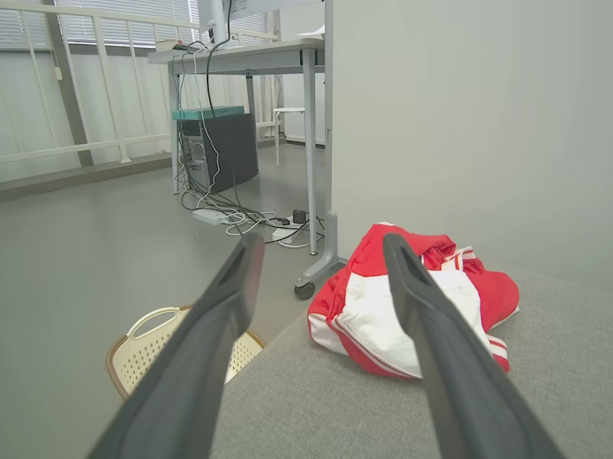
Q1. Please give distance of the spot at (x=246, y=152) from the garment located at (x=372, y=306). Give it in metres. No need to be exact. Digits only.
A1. 2.0

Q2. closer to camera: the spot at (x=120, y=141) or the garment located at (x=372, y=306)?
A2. garment located at (x=372, y=306)

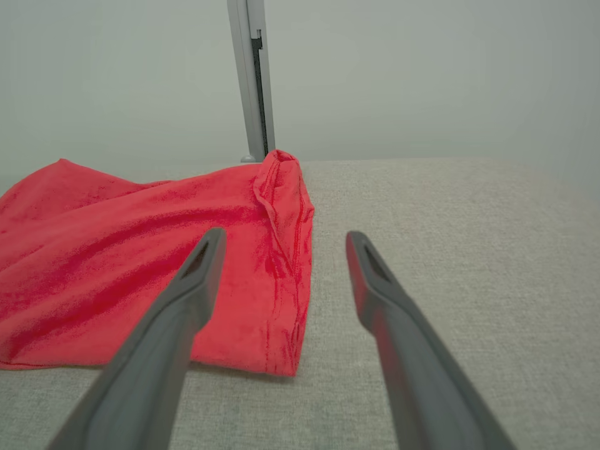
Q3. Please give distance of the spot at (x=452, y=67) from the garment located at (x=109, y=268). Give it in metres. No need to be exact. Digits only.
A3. 0.7

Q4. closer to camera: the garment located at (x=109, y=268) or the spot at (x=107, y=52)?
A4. garment located at (x=109, y=268)

